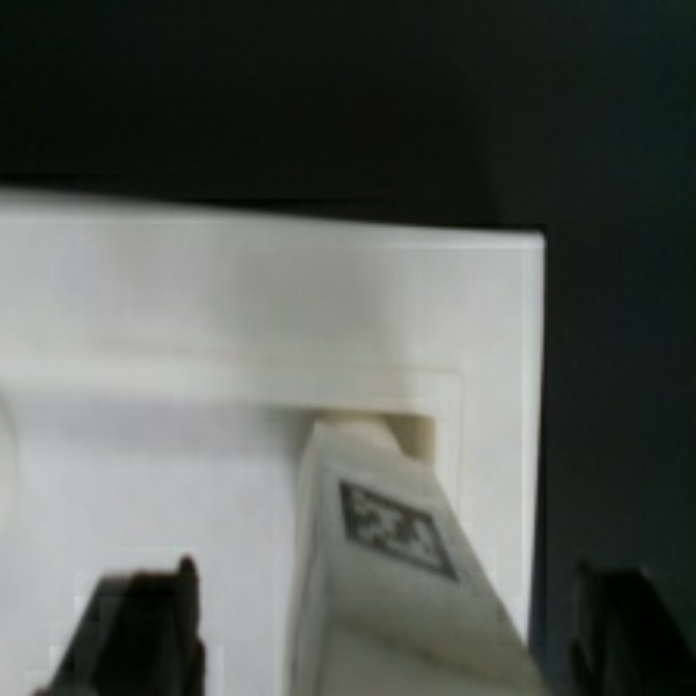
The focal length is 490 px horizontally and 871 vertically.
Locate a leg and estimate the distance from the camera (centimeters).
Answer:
(389, 535), 8.7 centimeters

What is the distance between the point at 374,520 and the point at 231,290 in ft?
0.164

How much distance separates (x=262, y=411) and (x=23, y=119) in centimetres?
8.1

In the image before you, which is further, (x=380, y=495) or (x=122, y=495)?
(x=122, y=495)

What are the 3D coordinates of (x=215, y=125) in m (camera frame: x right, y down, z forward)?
(-0.040, -0.035, 0.142)

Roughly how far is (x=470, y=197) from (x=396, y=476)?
0.061 m

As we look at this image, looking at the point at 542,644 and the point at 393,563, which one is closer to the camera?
the point at 393,563

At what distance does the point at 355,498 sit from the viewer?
0.096 metres

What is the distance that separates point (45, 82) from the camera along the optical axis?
0.138m

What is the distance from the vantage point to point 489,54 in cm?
14.6

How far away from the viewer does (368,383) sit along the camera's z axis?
0.398 ft

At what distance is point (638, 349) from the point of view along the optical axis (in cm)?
15.5

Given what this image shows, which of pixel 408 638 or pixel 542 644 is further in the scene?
pixel 542 644

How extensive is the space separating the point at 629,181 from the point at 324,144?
0.094 metres

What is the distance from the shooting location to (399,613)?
2.67 inches

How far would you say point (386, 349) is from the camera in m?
0.121

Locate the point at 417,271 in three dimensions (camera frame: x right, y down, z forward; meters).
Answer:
(0.016, -0.010, 0.120)

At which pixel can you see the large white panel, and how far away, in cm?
(187,312), 11.7 cm

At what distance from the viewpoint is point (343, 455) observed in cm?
11.5
